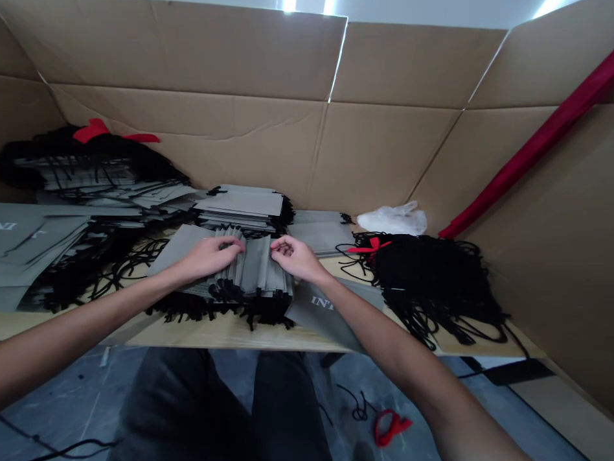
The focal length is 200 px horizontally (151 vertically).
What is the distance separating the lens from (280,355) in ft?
1.753

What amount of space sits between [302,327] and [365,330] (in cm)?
10.4

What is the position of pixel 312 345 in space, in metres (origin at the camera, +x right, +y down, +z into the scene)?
(0.007, 0.252, 0.335)

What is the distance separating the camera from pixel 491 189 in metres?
0.482

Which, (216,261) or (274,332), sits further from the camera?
(274,332)

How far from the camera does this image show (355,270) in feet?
1.713

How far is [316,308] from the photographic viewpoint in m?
0.389

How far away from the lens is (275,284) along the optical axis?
348 millimetres

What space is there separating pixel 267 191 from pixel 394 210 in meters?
0.410

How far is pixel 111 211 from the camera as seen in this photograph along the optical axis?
408mm

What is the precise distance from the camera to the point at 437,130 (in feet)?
2.058

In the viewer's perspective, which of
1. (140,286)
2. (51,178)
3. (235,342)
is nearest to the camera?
(140,286)

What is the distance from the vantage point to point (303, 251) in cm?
38.5

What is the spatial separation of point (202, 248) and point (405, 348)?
350 millimetres

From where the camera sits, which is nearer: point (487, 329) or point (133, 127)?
point (487, 329)

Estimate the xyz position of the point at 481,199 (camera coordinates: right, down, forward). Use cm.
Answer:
(37.5, -8.9, 49.9)

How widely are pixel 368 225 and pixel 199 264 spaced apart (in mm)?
598

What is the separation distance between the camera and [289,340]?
33.7 cm

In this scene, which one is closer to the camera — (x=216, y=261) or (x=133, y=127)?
(x=216, y=261)

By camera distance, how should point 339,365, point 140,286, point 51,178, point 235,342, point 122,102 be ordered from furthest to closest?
point 339,365
point 122,102
point 51,178
point 235,342
point 140,286

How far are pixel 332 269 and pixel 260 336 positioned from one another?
0.847ft

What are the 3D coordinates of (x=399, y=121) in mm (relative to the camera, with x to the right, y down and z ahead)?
(250, -400, 606)

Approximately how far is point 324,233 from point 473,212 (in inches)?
13.74
